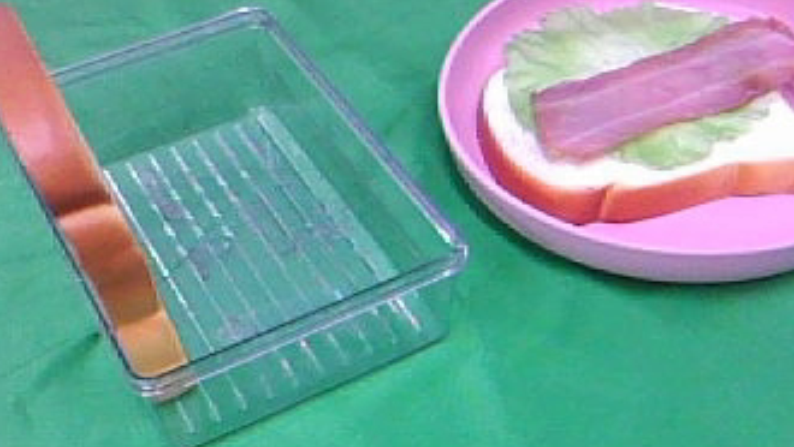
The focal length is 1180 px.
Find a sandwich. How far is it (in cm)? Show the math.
Position in the image: (643, 109)
Edge pixels: (480, 124), (785, 97)
Span in the image = √((785 - 480)² + (124 - 97)²) = 306 px
Actual span ≈ 13.3 cm
Distance from the camera = focal length × actual span / span in the image = 1180 × 13.3 / 306 = 51.3 cm
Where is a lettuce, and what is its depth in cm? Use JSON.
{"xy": [578, 42], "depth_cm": 55.3}
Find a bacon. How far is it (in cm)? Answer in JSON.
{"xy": [749, 58], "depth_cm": 52.2}
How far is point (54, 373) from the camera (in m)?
0.471
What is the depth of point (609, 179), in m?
0.493
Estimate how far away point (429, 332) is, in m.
0.469
